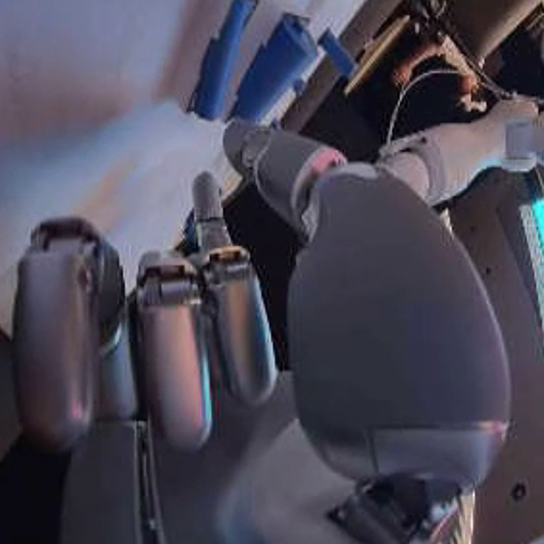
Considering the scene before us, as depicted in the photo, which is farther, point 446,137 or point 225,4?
point 446,137

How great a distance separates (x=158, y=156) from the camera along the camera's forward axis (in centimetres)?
14.7

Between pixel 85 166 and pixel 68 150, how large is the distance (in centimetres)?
1.6

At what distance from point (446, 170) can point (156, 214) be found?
0.439m

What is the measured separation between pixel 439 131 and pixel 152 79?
0.455m

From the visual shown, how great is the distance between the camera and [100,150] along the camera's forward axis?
0.096 m

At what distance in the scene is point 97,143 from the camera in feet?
0.297

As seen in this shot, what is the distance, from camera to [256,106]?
13.7 cm

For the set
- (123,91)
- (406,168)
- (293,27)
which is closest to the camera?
(123,91)

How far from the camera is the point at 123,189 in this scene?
0.451ft

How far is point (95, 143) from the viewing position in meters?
0.089

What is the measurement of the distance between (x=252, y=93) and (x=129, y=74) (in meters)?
0.071

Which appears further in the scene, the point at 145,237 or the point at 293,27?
the point at 145,237

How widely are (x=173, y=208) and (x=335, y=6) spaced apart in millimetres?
223

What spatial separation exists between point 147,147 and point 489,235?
2.886 metres

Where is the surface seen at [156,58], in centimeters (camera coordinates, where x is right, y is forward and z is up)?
(-4.9, 8.4, 6.9)

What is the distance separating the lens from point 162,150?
145 millimetres

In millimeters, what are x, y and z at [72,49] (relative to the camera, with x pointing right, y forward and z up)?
(-61, 51, 50)

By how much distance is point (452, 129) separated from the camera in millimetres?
360

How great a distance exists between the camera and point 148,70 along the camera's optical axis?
3.39 inches

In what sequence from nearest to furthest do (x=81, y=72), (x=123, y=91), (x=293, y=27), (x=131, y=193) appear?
(x=81, y=72) → (x=123, y=91) → (x=293, y=27) → (x=131, y=193)

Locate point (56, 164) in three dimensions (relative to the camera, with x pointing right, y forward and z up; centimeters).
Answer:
(-8.5, 7.7, 3.0)

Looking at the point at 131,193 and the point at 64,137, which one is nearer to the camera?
the point at 64,137
